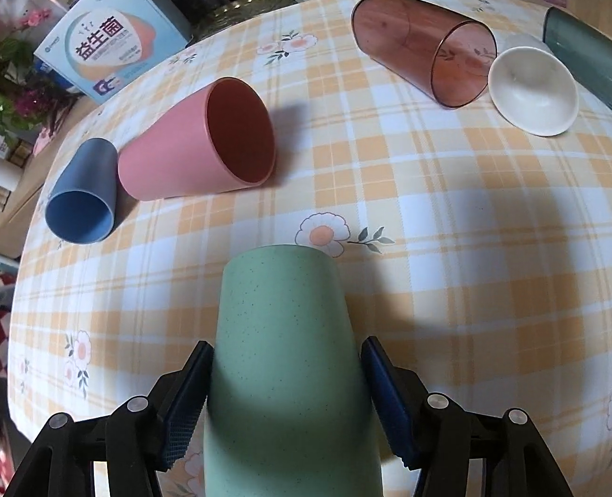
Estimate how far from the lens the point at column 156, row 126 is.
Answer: 159 mm.
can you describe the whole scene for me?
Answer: a black two-fingered gripper is positioned around an upside-down green cup over a table with a plaid floral cloth. more cups in pink, blue, white and other colours lie on their sides further back. there's a light blue box with chinese writing at the upper left, near some plants.
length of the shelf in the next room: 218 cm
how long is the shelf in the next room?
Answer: 218 cm
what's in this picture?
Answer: a gripper is around a speckled green cup, with several other cups lying on a checked, flowery tablecloth.
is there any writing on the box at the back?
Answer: yes, there is
